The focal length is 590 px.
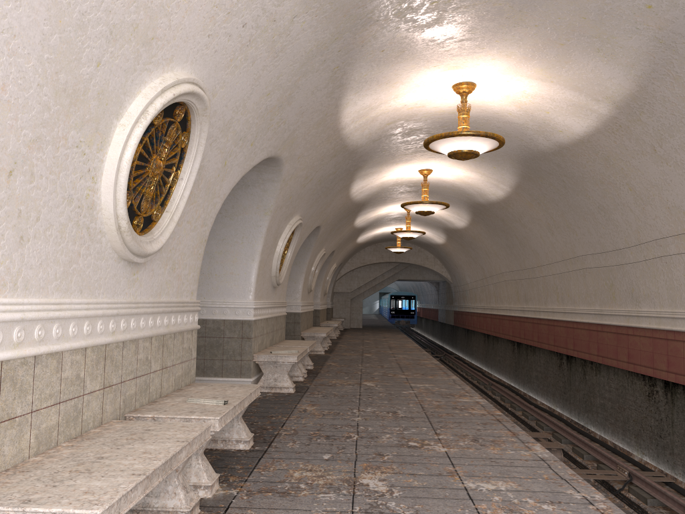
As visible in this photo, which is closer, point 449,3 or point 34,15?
point 34,15

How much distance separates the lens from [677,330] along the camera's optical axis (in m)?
7.69

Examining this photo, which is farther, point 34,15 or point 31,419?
point 31,419

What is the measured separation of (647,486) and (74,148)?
735cm

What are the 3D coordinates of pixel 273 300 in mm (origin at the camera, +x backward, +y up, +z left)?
(-9806, -713, 1144)

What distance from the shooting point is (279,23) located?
4.27m

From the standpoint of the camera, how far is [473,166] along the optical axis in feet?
37.5

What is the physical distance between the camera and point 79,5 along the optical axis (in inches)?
98.0

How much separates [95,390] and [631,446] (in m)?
8.58

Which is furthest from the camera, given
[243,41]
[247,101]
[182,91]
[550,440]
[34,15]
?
[550,440]

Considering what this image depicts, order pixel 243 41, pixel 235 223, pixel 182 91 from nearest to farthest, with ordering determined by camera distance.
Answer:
pixel 182 91
pixel 243 41
pixel 235 223

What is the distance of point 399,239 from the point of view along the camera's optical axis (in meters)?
21.9

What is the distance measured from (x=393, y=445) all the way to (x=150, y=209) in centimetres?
292

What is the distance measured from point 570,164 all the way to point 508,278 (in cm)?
788

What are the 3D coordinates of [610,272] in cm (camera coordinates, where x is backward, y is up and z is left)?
(-967, -25, -437)

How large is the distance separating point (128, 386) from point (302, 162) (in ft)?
14.6

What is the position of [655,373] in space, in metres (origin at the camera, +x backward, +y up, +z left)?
(-8.29, -1.62, -4.37)

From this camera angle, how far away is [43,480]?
2.38 metres

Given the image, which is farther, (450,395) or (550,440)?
(550,440)

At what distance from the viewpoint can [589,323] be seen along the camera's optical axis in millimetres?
10738

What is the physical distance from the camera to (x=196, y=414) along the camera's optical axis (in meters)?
3.81

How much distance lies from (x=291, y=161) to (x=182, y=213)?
285cm

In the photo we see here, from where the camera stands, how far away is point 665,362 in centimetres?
802
